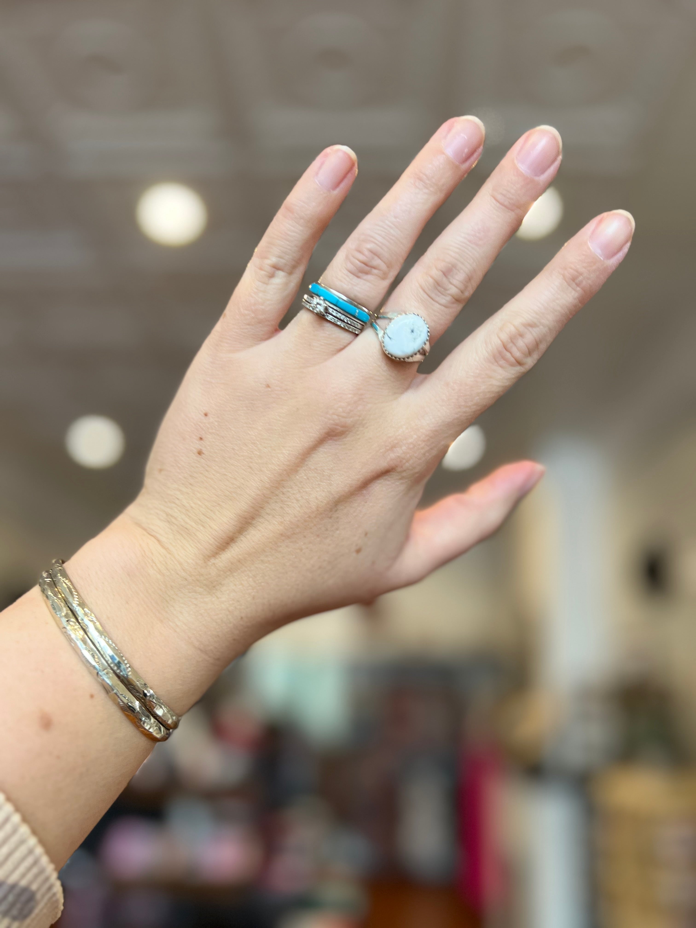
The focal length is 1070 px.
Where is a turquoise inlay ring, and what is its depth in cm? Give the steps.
Location: (337, 308)
Endpoints: (305, 293), (366, 323)
Apparent span = √((366 - 305)² + (323 - 293)²) = 68 px
Actual span ≈ 1.9 cm
Depth = focal length × actual span / apparent span = 1070 × 1.9 / 68 = 29.9 cm
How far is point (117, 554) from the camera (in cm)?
29.5
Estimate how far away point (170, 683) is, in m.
0.29
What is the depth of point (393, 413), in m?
0.31
